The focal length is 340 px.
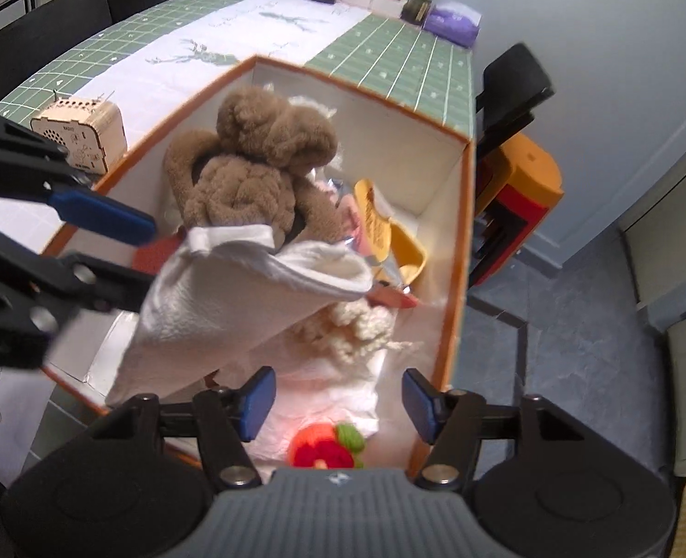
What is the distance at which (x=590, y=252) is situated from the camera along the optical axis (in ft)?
5.75

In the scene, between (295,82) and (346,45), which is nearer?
(295,82)

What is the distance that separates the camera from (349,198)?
248 millimetres

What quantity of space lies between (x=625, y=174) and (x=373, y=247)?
4.411 ft

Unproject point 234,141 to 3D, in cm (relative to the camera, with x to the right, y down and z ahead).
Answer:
(-7.1, -9.2, 21.0)

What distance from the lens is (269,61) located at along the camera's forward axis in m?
0.27

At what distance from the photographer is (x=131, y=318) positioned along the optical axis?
0.778ft

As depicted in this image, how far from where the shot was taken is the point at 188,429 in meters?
0.07

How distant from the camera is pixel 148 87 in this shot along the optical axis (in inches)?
15.01

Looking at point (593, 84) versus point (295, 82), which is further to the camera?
point (593, 84)

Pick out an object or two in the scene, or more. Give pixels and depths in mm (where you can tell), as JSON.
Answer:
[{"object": "crocheted orange fruit", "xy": [325, 448]}, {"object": "orange-rimmed box", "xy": [466, 239], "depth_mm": 216}, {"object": "brown plush toy", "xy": [257, 166], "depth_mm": 211}, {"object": "small wooden speaker", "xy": [82, 132], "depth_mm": 239}, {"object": "white towel", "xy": [235, 300]}]

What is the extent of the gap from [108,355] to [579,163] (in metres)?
1.43

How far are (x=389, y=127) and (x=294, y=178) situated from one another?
11.5cm

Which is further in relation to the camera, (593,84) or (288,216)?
(593,84)

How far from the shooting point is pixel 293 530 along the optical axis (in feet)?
0.13

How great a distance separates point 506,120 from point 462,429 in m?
0.62

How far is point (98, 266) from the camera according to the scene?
0.336 ft

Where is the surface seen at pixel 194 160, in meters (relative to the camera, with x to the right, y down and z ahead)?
(-0.107, -0.087, 0.226)
